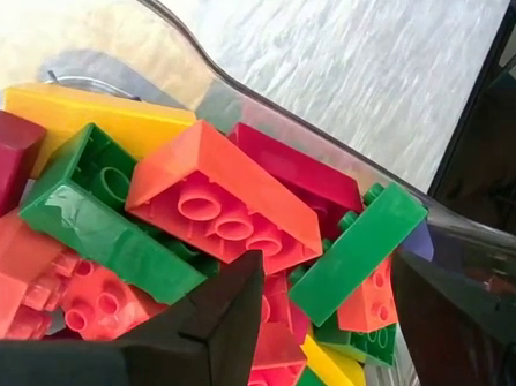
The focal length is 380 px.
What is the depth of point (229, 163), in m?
0.11
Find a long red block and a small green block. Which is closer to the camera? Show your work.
Long red block: pixel (204, 194), depth ≈ 11.2 cm
Small green block: pixel (368, 347), depth ≈ 21.6 cm
Comparison: 11.2 < 21.6
Answer: long red block
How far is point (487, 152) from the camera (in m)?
0.59
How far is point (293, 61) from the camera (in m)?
0.22
